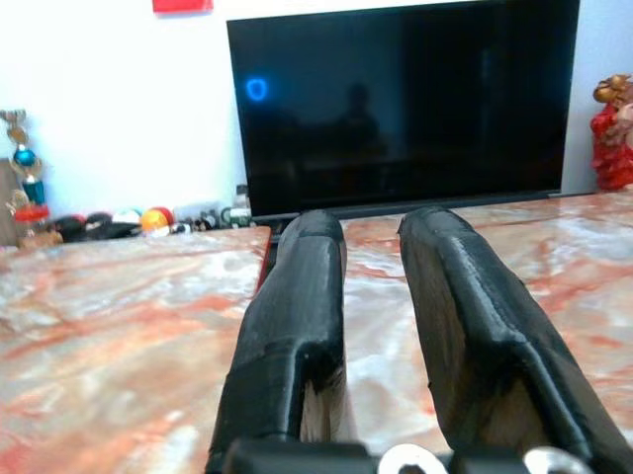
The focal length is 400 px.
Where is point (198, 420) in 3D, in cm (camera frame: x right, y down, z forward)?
(-10.2, 15.7, 34.0)

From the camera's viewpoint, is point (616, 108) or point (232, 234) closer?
point (232, 234)

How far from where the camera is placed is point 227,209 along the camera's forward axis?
1479 millimetres

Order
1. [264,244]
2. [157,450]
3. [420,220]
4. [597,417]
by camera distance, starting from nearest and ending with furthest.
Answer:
1. [597,417]
2. [420,220]
3. [157,450]
4. [264,244]

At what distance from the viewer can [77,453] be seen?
315 millimetres

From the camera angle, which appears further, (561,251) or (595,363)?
(561,251)

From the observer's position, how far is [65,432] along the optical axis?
0.338 m

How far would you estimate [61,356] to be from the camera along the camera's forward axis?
1.485 ft

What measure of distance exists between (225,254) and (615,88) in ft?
4.610

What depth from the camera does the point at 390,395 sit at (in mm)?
354

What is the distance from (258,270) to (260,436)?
61.6 centimetres

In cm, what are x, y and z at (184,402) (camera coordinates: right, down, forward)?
(-12.2, 15.2, 36.4)

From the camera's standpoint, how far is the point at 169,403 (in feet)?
1.193

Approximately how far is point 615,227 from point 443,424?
848 millimetres

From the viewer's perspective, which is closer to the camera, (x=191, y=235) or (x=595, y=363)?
(x=595, y=363)

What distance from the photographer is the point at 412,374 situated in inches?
14.88

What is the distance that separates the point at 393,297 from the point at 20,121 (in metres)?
1.451

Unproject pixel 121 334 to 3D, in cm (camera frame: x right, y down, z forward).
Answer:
(-24.4, 12.1, 49.3)

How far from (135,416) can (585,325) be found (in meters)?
0.464

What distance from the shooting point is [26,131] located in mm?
1354

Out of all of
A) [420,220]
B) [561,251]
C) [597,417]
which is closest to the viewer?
[597,417]

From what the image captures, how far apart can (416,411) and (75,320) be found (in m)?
0.460

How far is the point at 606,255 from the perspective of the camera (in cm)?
61.0
